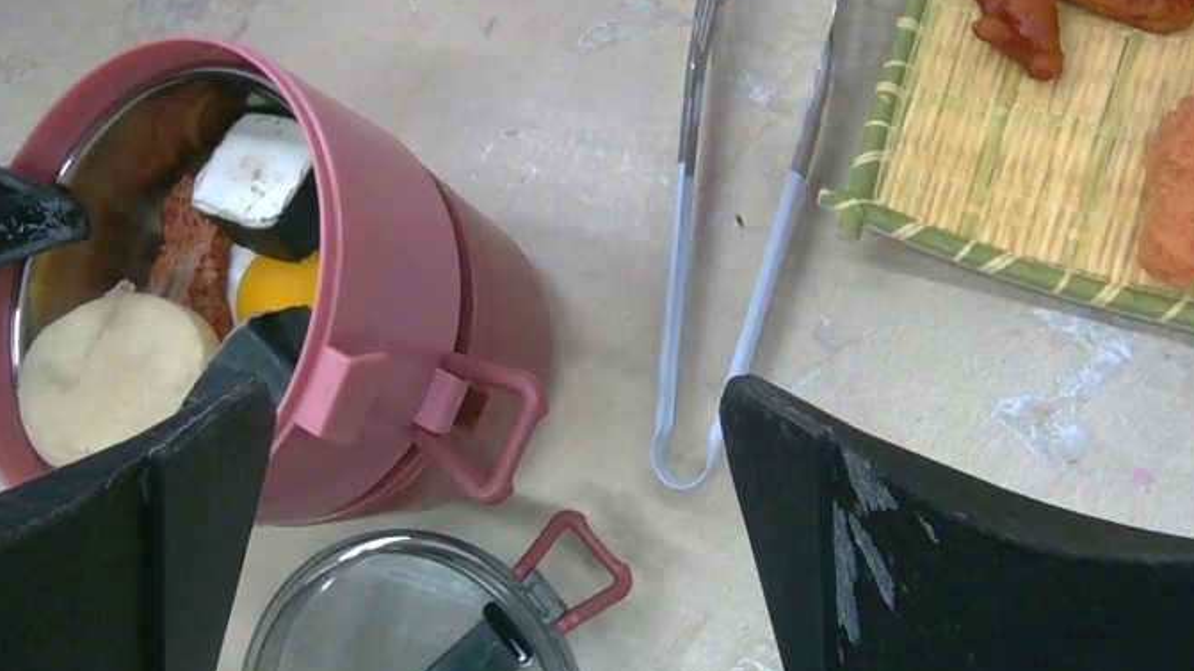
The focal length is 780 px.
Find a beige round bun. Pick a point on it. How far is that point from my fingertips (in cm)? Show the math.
Where the fingertips would meet: at (497, 416), depth ~ 14.8 cm
Beige round bun: at (112, 365), depth ~ 22.9 cm
Ahead = object depth - fingertip depth = 22.9 - 14.8 = 8.1 cm
Right of the fingertips ~ -11.6 cm
Down from the fingertips ~ 0.0 cm
Total distance = sqrt(ahead**2 + right**2 + down**2) = sqrt(8.1**2 + (-11.6)**2 + 0.0**2) = 14.1 cm
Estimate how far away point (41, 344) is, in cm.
23.2
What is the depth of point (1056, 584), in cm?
5.9
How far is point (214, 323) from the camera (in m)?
0.262
